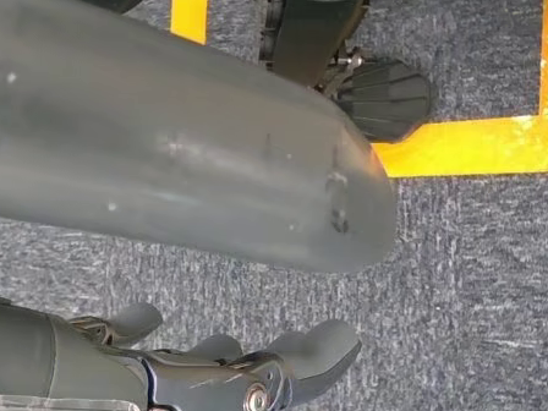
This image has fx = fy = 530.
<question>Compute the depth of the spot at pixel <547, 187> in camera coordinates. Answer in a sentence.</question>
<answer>The camera sees the spot at pixel <547, 187> at a depth of 58.8 cm.</answer>
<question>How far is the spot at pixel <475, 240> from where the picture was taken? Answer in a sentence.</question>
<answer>The camera sees the spot at pixel <475, 240> at a depth of 61.0 cm.</answer>
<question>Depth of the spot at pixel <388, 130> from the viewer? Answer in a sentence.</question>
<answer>From the viewpoint of this photo, the spot at pixel <388, 130> is 64.0 cm away.</answer>
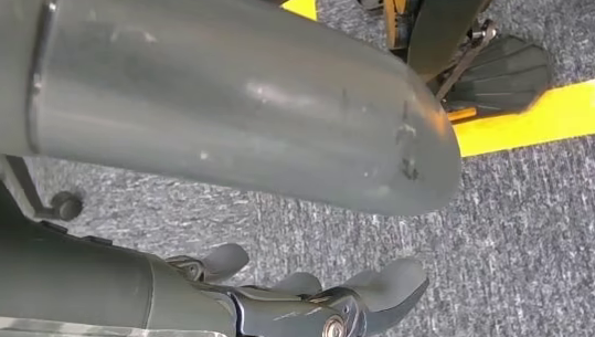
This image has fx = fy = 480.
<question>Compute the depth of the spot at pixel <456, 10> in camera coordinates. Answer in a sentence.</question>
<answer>The camera sees the spot at pixel <456, 10> at a depth of 33.9 cm.</answer>
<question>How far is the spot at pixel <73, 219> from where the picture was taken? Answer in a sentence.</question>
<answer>The camera sees the spot at pixel <73, 219> at a depth of 105.1 cm.</answer>
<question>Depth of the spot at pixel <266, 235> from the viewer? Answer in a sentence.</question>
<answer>From the viewpoint of this photo, the spot at pixel <266, 235> is 77.0 cm away.</answer>
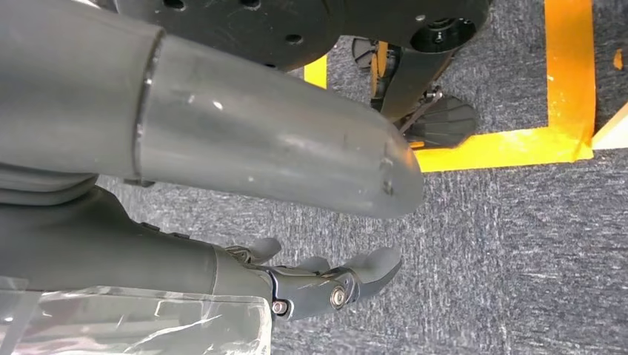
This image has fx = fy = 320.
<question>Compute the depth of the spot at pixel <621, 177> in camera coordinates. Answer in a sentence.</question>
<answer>The camera sees the spot at pixel <621, 177> at a depth of 47.6 cm.</answer>
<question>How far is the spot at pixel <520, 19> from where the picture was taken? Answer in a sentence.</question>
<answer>The camera sees the spot at pixel <520, 19> at a depth of 56.2 cm.</answer>
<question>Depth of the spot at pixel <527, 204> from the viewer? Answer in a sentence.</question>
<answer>From the viewpoint of this photo, the spot at pixel <527, 204> is 53.1 cm away.</answer>
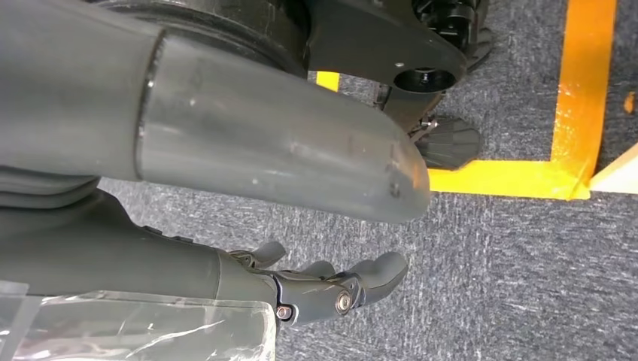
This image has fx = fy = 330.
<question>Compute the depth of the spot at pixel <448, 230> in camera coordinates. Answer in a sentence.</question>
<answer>The camera sees the spot at pixel <448, 230> at a depth of 60.0 cm.</answer>
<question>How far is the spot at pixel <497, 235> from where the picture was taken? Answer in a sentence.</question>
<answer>The camera sees the spot at pixel <497, 235> at a depth of 55.7 cm.</answer>
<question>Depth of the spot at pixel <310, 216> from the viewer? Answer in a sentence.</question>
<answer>From the viewpoint of this photo, the spot at pixel <310, 216> is 75.6 cm away.</answer>
